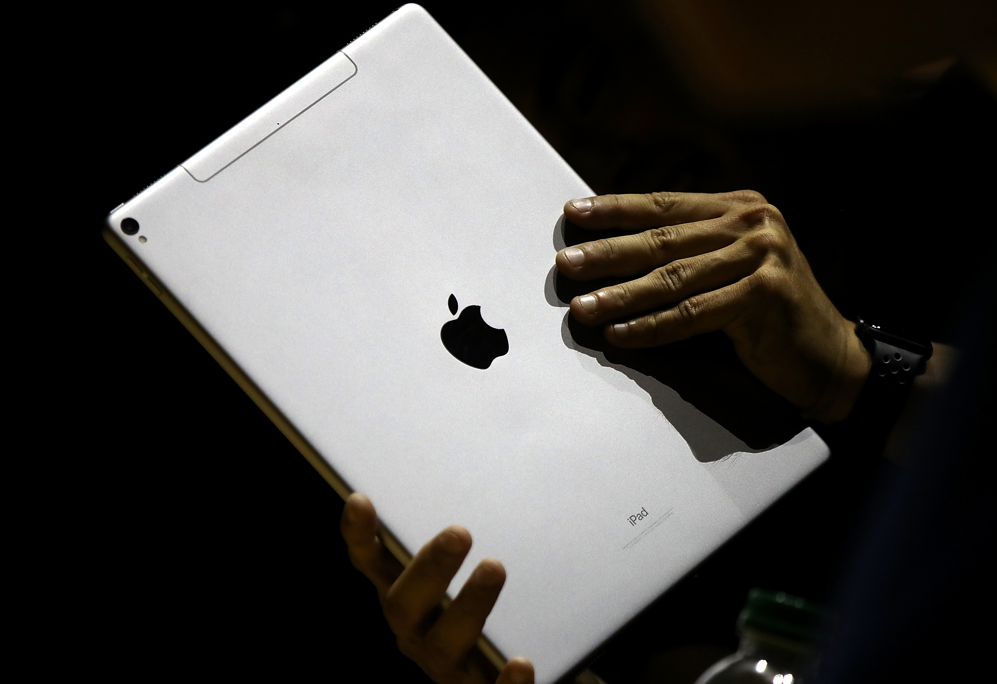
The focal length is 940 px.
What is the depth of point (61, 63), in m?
0.457
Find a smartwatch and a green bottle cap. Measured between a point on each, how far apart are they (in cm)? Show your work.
Smartwatch: pixel (883, 384), depth ≈ 48.4 cm
Green bottle cap: pixel (783, 615), depth ≈ 41.9 cm
Difference across the image ≈ 12.3 cm
Depth difference = 48.4 − 41.9 = 6.5 cm
Distance = √(difference across the image² + depth difference²) = √(12.3² + 6.5²) = 13.9 cm
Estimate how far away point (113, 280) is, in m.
0.467
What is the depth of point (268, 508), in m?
0.479
